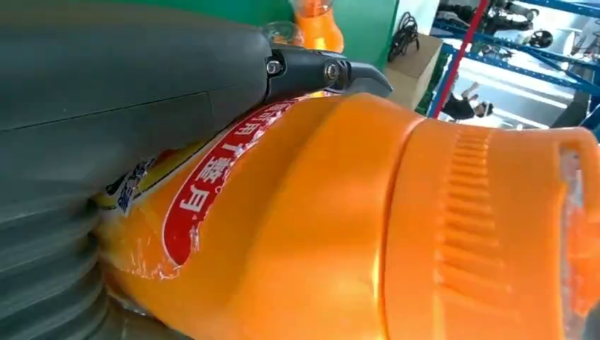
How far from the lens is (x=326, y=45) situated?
38.3 centimetres
